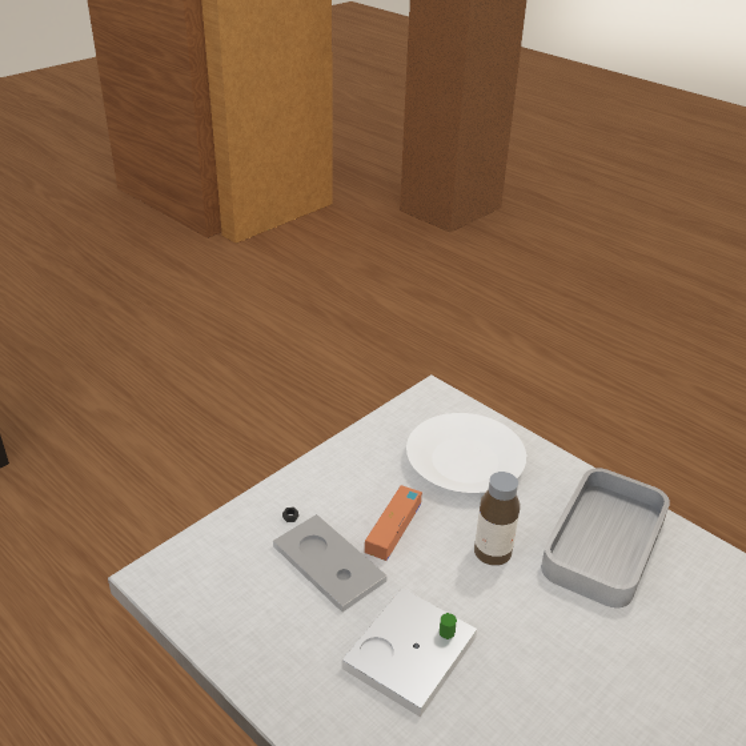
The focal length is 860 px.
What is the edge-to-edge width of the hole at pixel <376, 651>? 3.3 centimeters
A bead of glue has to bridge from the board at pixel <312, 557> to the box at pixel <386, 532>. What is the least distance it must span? 0.8 centimeters
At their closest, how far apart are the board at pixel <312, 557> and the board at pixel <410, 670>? 2.5 centimeters
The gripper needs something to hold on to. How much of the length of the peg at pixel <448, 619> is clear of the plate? 2.0 centimeters
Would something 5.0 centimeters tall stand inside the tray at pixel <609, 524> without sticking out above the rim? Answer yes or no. No
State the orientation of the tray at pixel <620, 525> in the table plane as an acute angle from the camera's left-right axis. 60 degrees
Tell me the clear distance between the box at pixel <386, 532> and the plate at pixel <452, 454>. 2.1 centimeters
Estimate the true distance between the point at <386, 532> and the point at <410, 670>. 17.2 centimeters
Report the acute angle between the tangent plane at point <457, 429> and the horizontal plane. 28 degrees
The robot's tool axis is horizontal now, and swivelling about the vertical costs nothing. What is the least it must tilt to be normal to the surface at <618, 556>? 90 degrees
